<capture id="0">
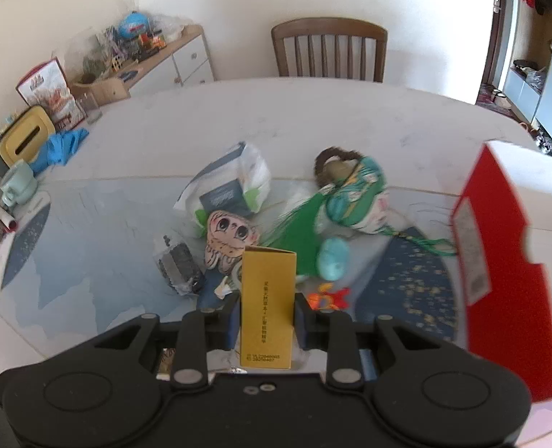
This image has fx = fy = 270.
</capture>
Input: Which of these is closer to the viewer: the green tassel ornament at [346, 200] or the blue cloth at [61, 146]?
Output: The green tassel ornament.
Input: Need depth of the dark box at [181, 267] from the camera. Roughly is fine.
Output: 23 centimeters.
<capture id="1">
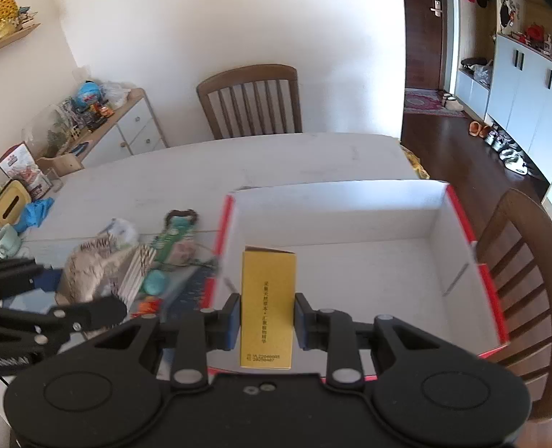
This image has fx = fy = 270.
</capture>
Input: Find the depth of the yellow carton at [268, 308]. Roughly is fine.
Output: 13 centimeters.
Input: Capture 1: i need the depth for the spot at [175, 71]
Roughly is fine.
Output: 109 centimeters.
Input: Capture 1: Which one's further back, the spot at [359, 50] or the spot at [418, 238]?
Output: The spot at [359, 50].
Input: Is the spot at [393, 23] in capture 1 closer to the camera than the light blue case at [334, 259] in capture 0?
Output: No.
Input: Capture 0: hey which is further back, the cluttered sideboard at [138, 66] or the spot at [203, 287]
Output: The cluttered sideboard at [138, 66].
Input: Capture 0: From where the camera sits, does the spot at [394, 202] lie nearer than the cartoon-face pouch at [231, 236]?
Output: No.
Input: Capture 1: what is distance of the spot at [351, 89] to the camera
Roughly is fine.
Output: 114 centimeters.
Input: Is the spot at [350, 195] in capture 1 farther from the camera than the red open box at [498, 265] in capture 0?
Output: Yes.
